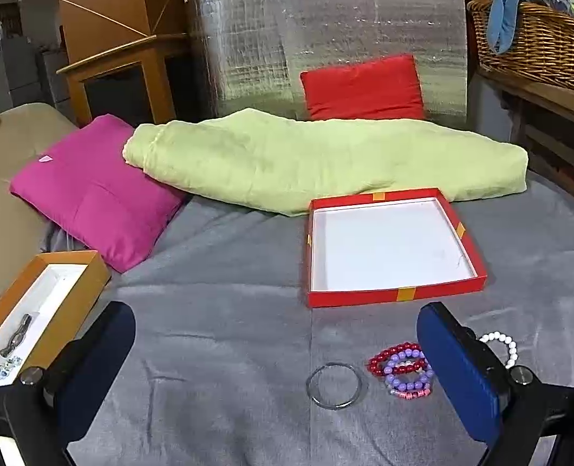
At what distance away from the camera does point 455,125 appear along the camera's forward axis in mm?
1104

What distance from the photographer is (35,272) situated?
21.66 inches

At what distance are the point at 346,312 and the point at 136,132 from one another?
599 mm

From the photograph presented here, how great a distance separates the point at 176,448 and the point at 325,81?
44.06 inches

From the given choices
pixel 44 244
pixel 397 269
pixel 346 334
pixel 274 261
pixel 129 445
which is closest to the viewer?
pixel 129 445

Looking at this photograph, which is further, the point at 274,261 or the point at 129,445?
the point at 274,261

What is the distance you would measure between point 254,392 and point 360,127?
73.6cm

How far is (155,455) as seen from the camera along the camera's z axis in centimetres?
30.1

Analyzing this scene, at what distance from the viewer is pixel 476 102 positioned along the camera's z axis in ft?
3.574

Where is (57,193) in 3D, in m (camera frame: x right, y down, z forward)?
(-0.491, -0.077, 0.587)

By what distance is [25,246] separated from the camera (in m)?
0.584

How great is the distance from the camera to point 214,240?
640 millimetres

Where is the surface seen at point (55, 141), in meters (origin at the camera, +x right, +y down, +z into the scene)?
(-0.753, -0.286, 0.861)

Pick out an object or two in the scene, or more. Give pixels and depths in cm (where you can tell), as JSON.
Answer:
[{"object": "orange box", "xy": [31, 314], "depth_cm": 49.2}, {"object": "silver bangle", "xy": [335, 386]}, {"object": "purple bead bracelet", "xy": [410, 371]}, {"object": "pink cushion", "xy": [96, 190], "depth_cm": 61.8}, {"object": "white bead bracelet", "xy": [504, 347]}]

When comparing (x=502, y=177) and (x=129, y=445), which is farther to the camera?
(x=502, y=177)

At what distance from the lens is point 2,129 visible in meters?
0.689

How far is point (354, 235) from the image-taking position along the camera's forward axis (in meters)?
0.595

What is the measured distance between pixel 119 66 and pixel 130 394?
101.6cm
